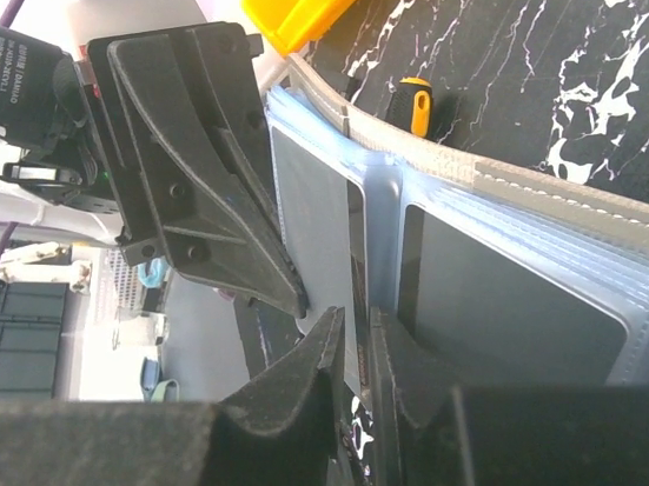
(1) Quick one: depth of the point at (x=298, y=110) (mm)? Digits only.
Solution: 154
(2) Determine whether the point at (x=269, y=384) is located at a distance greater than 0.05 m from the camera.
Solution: Yes
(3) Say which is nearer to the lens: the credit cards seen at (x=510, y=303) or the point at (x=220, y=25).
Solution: credit cards seen at (x=510, y=303)
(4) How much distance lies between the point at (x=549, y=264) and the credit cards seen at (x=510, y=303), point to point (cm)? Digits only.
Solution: 1.3
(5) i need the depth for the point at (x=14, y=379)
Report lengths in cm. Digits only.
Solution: 250.5
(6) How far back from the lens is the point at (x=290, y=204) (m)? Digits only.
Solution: 0.170
